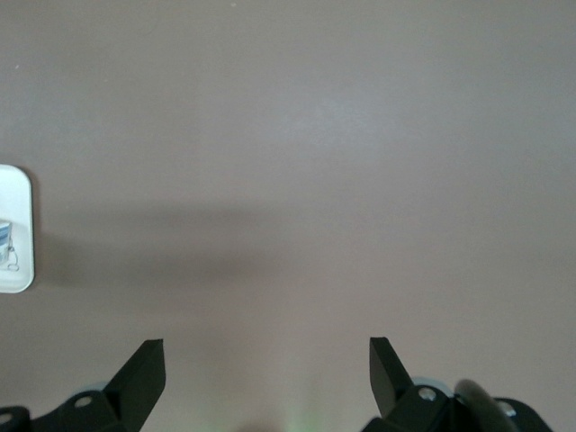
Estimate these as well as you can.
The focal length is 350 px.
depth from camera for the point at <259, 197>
Looks like 597 mm.

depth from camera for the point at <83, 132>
Looks like 569 mm.

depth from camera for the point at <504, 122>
Looks like 590 mm.

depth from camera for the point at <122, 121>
Looks like 568 mm.

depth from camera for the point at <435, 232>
Looks like 618 mm.

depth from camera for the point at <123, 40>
Looks like 548 mm.

